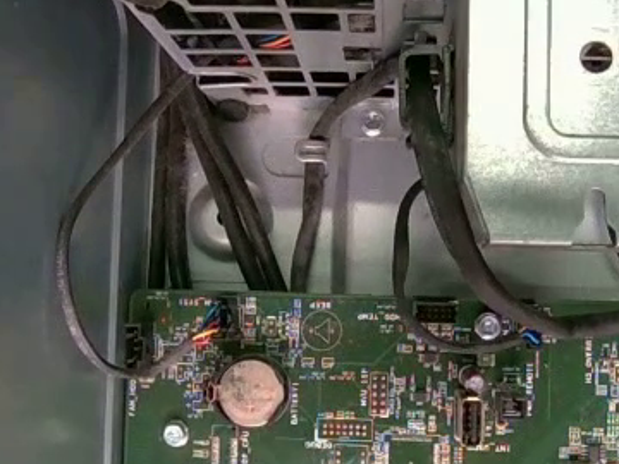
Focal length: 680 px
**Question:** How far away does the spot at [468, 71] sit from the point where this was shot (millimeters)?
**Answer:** About 128 millimeters from the camera.

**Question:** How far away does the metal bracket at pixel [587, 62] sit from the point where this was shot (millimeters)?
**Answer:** About 125 millimeters from the camera.

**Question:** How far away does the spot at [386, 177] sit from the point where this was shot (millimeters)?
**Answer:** About 225 millimeters from the camera.

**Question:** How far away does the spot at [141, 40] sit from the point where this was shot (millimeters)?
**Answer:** About 220 millimeters from the camera.

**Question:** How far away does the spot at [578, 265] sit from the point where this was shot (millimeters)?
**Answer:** About 212 millimeters from the camera.

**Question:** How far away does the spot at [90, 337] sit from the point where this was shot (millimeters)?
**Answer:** About 195 millimeters from the camera.

